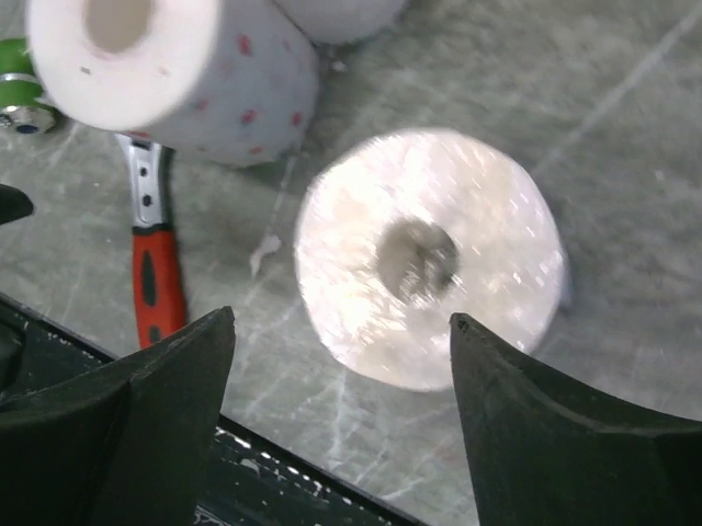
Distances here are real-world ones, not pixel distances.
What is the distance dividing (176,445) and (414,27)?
10.98 inches

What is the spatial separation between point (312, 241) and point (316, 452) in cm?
18.2

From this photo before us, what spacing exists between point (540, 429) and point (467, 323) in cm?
5.8

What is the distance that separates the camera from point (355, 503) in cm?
31.9

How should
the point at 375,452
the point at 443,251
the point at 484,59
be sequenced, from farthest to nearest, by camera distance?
the point at 375,452 → the point at 484,59 → the point at 443,251

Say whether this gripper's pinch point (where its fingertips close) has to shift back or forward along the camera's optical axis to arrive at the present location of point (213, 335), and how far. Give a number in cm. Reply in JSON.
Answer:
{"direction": "back", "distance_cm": 2.2}

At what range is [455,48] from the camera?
28.9 cm

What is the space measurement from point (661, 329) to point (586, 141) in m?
0.114

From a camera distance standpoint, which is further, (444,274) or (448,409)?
(448,409)

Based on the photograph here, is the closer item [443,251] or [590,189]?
[443,251]

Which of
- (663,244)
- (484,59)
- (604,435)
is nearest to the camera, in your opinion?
(604,435)

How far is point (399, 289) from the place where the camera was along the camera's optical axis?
200 mm

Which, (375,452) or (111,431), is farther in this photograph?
(375,452)

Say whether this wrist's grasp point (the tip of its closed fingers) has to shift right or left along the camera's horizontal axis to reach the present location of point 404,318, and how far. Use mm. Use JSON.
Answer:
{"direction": "right", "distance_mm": 26}

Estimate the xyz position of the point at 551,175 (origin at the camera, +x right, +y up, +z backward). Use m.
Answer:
(0.117, 0.051, -0.277)

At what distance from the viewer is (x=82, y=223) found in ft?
1.228

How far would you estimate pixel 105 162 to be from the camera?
36.6 centimetres

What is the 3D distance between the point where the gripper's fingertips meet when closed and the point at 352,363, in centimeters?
6.3

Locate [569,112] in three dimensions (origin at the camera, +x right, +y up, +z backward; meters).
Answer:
(0.127, 0.087, -0.272)

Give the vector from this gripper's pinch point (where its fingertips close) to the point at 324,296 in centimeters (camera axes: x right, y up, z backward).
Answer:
(-0.8, 0.3, -6.0)

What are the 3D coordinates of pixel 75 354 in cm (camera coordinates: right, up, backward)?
(-22.0, -7.3, -38.0)

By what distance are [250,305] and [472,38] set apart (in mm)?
225

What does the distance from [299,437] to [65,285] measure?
0.226m

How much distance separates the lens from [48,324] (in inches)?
15.32

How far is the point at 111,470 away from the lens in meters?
0.076

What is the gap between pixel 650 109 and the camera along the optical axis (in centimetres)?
26.0

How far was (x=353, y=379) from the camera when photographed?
1.038 ft
